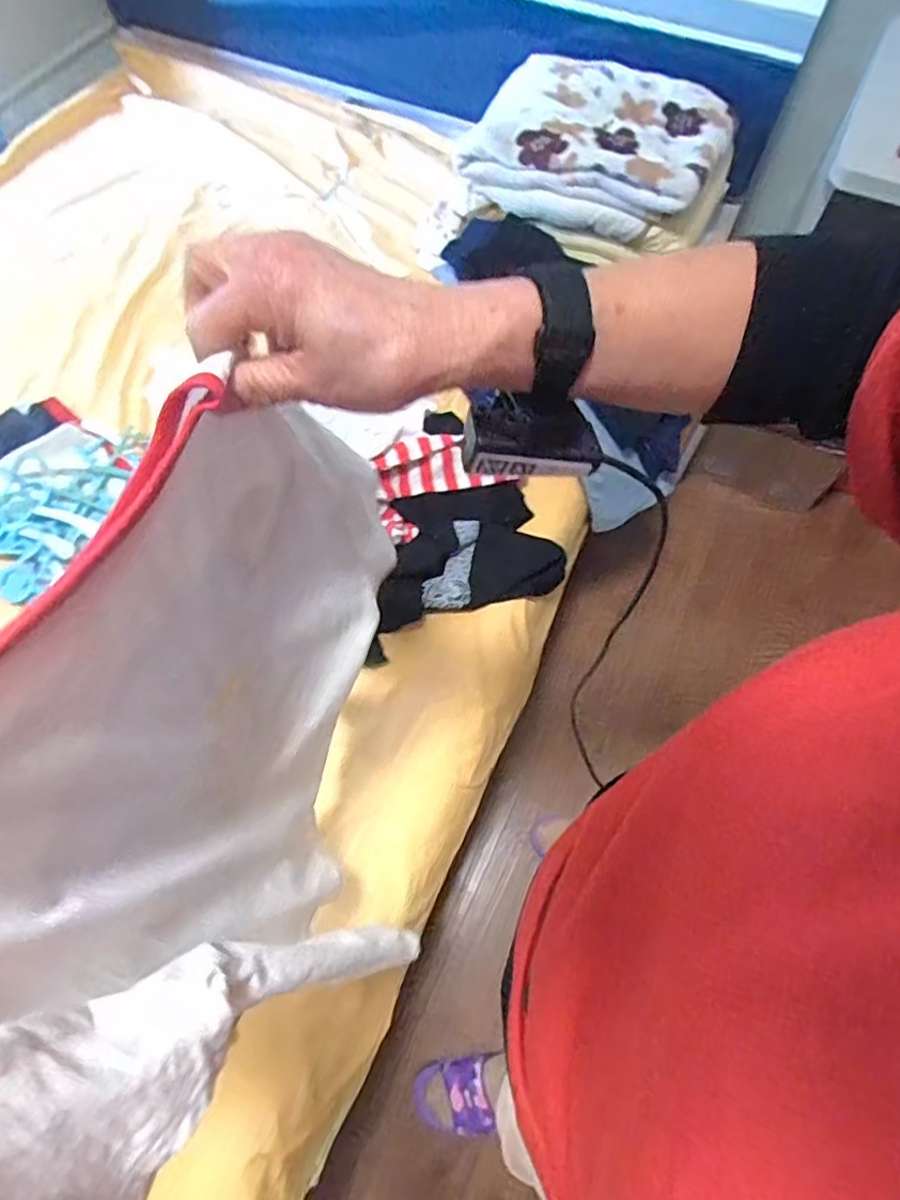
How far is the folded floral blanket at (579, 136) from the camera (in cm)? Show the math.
Endpoints: (480, 119), (711, 175)
Physical span ≈ 38.3 cm
Apparent span = √((711 - 480)² + (175 - 119)²) = 238 px
Focal length ≈ 620 px
Distance = focal length × physical span / apparent span = 620 × 38.3 / 238 = 99.8 cm
